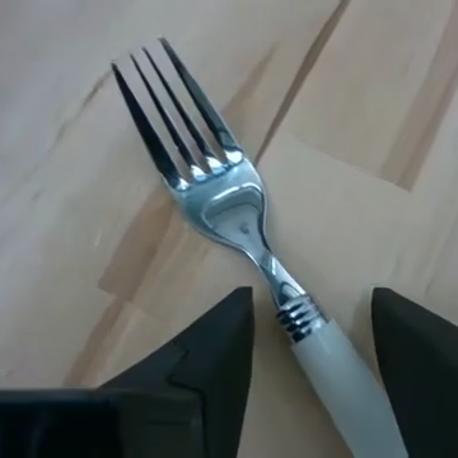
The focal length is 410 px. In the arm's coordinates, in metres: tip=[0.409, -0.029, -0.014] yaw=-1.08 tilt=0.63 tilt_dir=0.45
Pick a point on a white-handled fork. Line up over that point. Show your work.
White-handled fork: at (234, 229)
Going straight down, the gripper lands at: (313, 304)
Gap right in the picture: about -0.021 m
Gap up in the picture: about 0.019 m
Picture right, in the arm's axes = (cos(yaw), sin(yaw)) = (cos(-1.08), sin(-1.08)) = (0.471, -0.882)
Picture up, in the arm's axes = (-sin(yaw), cos(yaw)) = (0.882, 0.471)
Move = gap right * picture right + gap up * picture up = -0.021 * (0.471, -0.882) + 0.019 * (0.882, 0.471) = (0.007, 0.027) m
Goal = tip + move = (0.409, -0.029) + (0.007, 0.027) = (0.416, -0.002) m
Distance to move = sqrt(0.007^2 + 0.027^2) = 0.028 m
Already lined up (within 0.02 m)? 0.028 >= 0.02, so no
